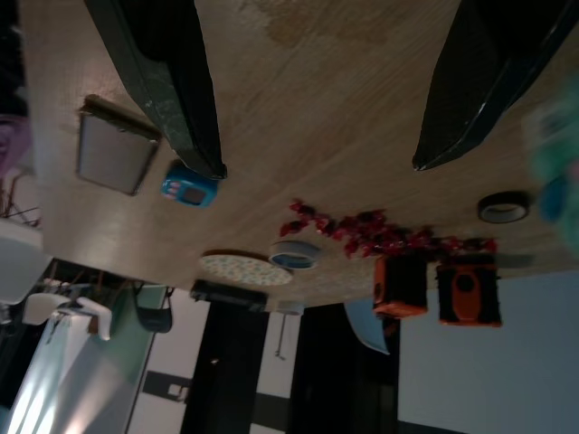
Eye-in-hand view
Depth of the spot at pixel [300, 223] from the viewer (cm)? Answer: About 47.5cm
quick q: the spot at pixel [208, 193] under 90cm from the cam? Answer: Yes
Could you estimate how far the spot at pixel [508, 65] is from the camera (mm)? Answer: About 62mm
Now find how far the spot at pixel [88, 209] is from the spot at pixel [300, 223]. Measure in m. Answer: About 0.330m
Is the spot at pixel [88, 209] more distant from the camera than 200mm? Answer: Yes
